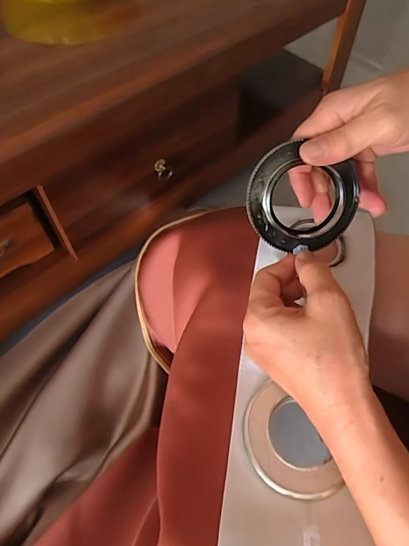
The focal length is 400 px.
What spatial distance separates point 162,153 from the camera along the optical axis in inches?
27.58

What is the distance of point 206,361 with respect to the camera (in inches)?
11.94

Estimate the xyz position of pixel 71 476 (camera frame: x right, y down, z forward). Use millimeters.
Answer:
(-189, 291, 613)

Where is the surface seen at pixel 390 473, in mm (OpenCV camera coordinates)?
(99, 105, 209)

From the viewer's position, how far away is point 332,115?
252 millimetres

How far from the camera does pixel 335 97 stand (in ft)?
0.819

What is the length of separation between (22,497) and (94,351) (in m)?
0.201

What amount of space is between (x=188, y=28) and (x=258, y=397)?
0.555m

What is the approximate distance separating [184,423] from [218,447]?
29mm

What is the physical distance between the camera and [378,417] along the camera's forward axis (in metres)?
0.219

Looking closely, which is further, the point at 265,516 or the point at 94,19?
the point at 94,19

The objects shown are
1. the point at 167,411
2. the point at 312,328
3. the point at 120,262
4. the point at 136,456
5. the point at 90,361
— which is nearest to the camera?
the point at 312,328

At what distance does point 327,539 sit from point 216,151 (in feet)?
2.339

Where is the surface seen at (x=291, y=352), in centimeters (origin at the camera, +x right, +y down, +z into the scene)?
(5.3, 4.7, 23.6)

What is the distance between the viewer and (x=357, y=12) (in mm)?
804

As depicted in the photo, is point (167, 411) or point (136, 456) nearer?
point (167, 411)

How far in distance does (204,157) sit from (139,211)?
175mm

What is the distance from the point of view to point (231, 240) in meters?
0.348

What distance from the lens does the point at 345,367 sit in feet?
0.732

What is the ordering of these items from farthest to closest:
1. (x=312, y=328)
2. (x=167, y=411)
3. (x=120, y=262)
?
1. (x=120, y=262)
2. (x=167, y=411)
3. (x=312, y=328)

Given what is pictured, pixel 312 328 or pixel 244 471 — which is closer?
pixel 312 328

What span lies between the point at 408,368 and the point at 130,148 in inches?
20.22

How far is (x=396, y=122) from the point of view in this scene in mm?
226
